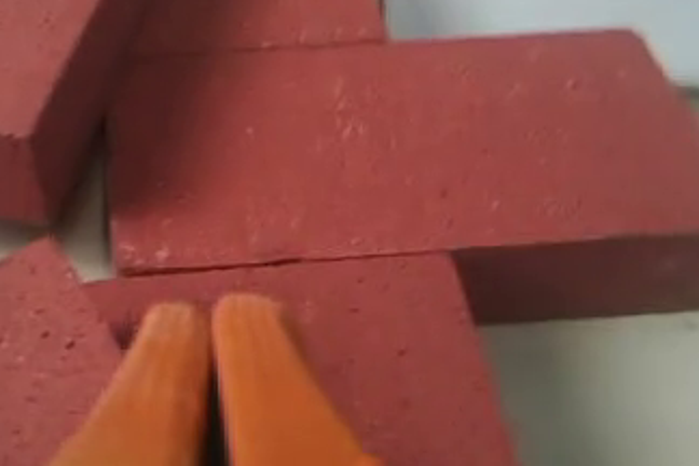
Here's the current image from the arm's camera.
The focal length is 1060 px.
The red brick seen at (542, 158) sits 32.1 cm from the gripper's fingertips.
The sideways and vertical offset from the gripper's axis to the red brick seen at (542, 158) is 12.9 cm right and 9.5 cm down.
